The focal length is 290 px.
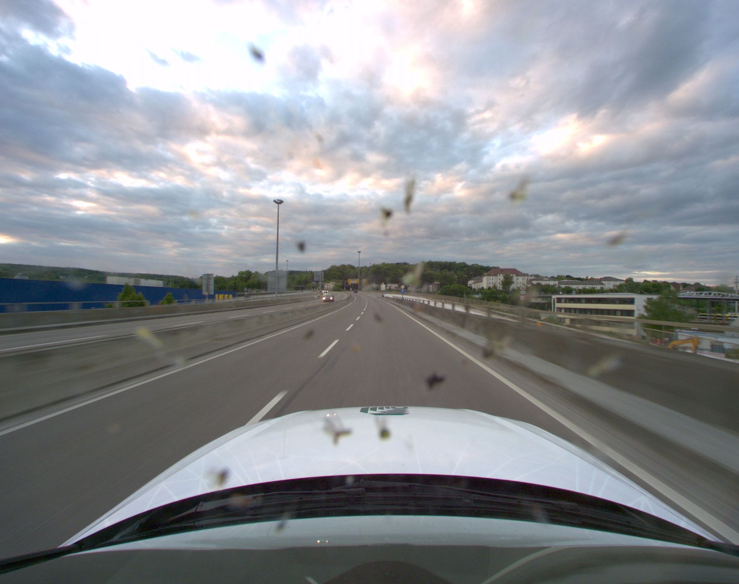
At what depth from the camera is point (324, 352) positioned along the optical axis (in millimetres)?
8189

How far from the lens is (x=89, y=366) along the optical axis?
581cm

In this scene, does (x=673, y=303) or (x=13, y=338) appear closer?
(x=13, y=338)

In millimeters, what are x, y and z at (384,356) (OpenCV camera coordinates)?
(391, 1599, 7360)

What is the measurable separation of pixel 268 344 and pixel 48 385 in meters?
5.18

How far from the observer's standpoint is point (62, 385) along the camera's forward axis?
16.5 ft

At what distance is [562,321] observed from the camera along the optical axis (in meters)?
28.4

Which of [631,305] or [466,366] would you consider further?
[631,305]

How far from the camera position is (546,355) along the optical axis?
580cm

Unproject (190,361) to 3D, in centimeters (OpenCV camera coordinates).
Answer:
(-429, 166, 723)

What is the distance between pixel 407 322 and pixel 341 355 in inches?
369

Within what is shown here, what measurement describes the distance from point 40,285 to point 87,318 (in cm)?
5263

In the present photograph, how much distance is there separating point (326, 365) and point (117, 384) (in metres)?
3.77

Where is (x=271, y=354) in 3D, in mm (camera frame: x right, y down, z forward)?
(-2600, 1660, 7986)

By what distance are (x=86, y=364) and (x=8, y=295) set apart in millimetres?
62493

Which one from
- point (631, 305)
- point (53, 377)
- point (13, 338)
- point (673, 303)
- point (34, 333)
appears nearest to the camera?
point (53, 377)

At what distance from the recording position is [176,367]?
6.79m

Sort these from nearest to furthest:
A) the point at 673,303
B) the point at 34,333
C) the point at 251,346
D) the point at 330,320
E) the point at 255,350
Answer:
the point at 255,350, the point at 251,346, the point at 34,333, the point at 330,320, the point at 673,303

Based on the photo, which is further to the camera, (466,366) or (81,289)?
(81,289)

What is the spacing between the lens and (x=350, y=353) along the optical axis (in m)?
7.82

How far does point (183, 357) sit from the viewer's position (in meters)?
7.46

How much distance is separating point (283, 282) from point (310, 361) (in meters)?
46.2

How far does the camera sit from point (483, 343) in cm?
790
